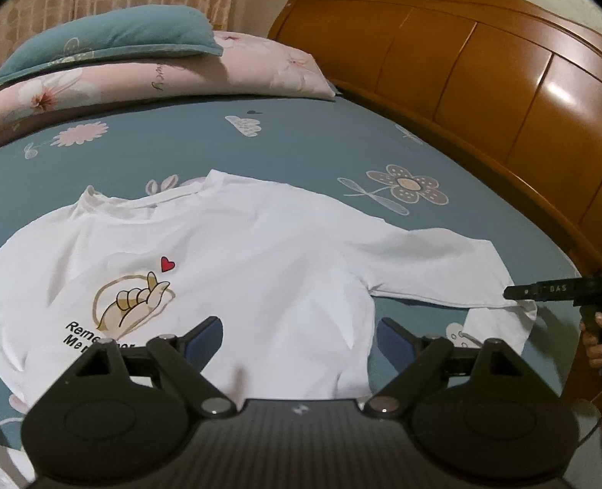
Q1. please estimate depth for the spot at pixel [274, 167]
Use cm. Just the number.
A1. 44.9

Q2. How far from the camera would you say the spot at pixel [519, 326] is? Use cm. Just the number.
A2. 28.4

Q3. Camera distance of the spot at pixel [420, 384]? Use cm. Just the number.
A3. 6.8

Q4. How do the spot at pixel [138, 125] and the spot at pixel [425, 141] compare, which is closer to the camera?
A4. spot at pixel [138, 125]

Q5. With the spot at pixel [262, 296] as zero, what's the depth of the spot at pixel [342, 134]? Use cm. Just the number.
A5. 38.8

